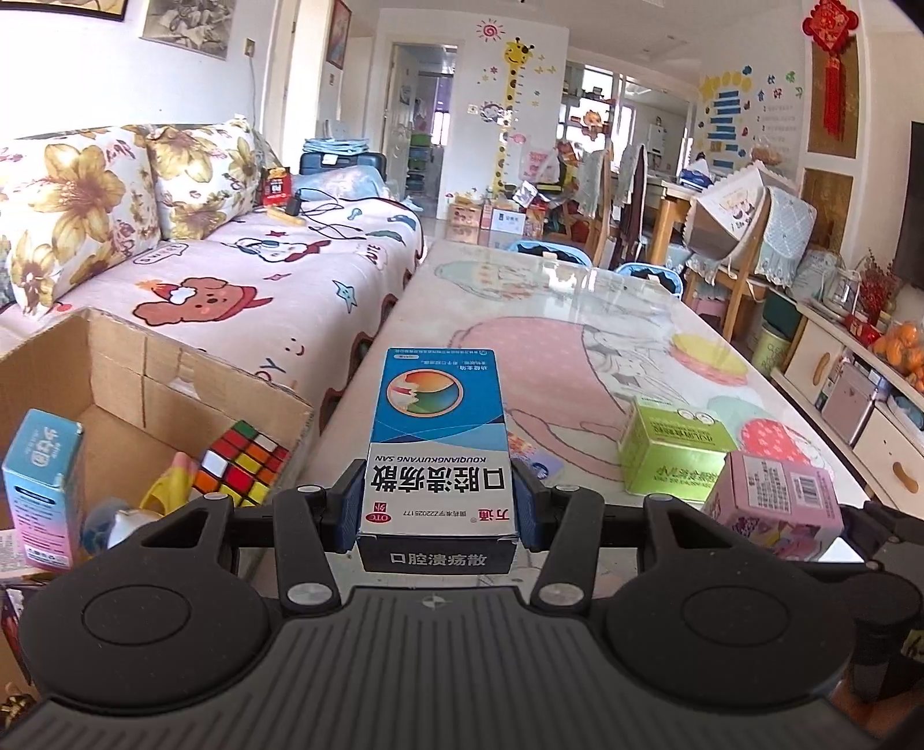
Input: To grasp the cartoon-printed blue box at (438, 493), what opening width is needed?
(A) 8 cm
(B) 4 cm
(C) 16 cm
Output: B
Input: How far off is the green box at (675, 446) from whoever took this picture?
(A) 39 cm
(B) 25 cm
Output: B
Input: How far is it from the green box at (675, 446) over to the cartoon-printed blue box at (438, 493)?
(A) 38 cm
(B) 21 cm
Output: B
